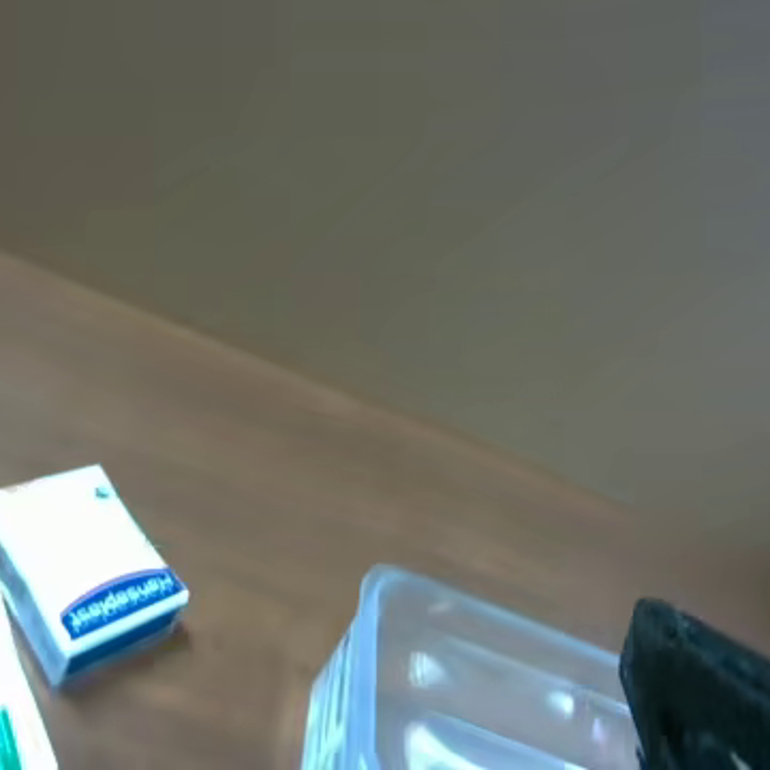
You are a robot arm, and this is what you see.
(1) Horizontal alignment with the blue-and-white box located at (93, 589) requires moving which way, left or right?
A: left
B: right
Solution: A
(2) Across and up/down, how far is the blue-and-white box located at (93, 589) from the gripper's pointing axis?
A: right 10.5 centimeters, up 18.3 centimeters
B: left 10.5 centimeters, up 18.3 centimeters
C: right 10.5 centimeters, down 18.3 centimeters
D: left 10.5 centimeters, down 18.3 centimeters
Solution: D
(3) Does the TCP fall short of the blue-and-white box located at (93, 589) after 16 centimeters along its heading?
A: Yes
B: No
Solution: A
